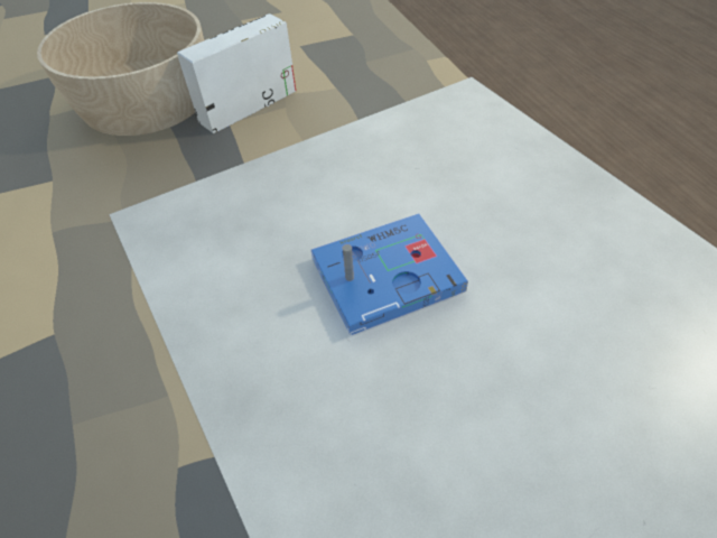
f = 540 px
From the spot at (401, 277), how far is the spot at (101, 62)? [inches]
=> ~13.6 inches
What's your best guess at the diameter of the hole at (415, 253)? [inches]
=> ~0.3 inches
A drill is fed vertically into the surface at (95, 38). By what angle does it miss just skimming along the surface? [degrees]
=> ~7°
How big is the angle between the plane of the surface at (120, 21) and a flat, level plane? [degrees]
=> ~85°
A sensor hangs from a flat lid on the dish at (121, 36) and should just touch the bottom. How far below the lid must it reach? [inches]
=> ~1.8 inches
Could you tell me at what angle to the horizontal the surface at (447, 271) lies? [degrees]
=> ~0°
